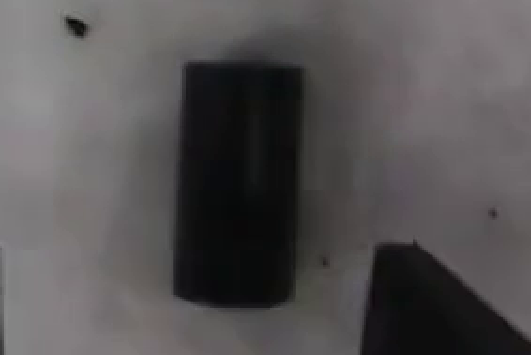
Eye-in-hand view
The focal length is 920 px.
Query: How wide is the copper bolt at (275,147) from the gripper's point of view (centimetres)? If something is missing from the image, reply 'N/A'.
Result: N/A
Query: What is the true length of the black sleeve at (239,183), not its size in pixels (centimetres)? If something is missing from the image, reply 'N/A'.
Result: ~3.5 cm
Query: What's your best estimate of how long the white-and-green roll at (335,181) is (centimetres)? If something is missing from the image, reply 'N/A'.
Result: N/A
